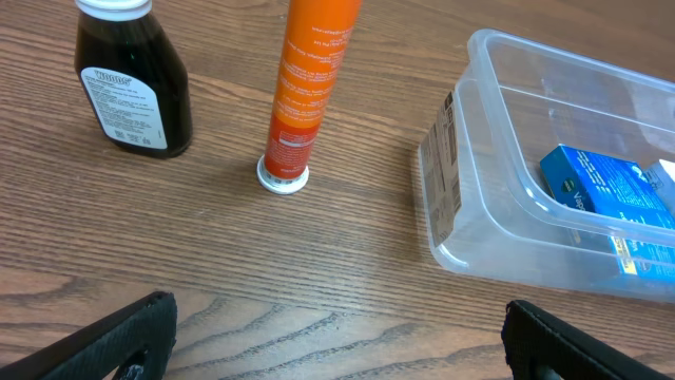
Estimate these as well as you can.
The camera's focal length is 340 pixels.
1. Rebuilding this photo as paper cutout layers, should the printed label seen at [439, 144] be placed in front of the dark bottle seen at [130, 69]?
no
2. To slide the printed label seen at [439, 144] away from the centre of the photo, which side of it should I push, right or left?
left
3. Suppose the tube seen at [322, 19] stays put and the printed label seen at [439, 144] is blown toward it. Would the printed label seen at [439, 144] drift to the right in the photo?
no
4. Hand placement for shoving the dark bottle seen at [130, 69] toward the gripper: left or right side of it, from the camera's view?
left
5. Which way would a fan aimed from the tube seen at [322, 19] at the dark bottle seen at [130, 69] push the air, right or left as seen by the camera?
left
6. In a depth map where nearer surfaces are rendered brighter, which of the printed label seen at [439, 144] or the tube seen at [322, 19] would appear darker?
the printed label
